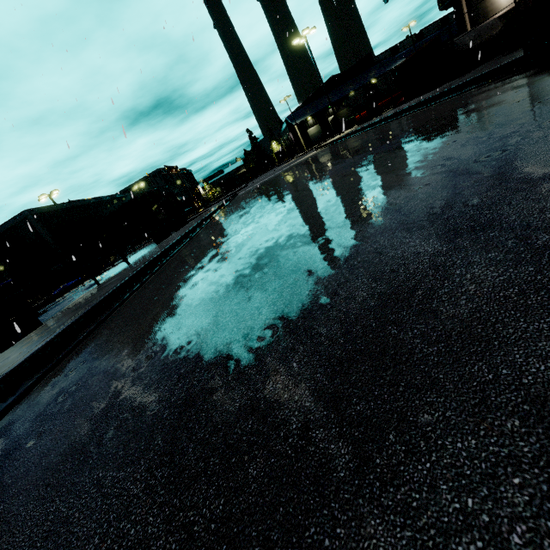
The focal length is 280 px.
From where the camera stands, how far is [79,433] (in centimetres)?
192

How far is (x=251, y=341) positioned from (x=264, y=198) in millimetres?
9995

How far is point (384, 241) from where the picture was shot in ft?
7.19

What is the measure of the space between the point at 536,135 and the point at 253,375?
3.35 metres

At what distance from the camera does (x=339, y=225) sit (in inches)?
124

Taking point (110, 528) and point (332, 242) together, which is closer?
point (110, 528)

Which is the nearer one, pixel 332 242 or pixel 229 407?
pixel 229 407

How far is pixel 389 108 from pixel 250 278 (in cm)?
3409

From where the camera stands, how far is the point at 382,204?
3041 millimetres

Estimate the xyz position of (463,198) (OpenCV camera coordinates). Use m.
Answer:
(1.49, -0.60, 2.17)

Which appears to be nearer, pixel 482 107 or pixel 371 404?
pixel 371 404

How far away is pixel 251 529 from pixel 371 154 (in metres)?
7.62

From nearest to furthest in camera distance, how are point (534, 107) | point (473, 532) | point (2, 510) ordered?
point (473, 532) < point (2, 510) < point (534, 107)

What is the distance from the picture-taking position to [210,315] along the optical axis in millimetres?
2643

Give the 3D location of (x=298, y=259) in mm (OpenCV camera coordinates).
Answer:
(243, -163, 2826)

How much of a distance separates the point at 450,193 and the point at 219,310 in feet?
7.61

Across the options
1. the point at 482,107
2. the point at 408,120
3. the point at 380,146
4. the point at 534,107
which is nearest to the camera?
the point at 534,107

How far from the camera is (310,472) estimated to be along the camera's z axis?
928 millimetres

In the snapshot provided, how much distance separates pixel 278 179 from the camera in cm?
1900

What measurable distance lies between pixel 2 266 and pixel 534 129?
15.9m

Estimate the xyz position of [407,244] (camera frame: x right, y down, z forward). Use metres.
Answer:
(0.95, -0.22, 1.97)

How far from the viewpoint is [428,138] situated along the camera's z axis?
5.05 metres

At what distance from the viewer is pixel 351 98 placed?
45281 mm
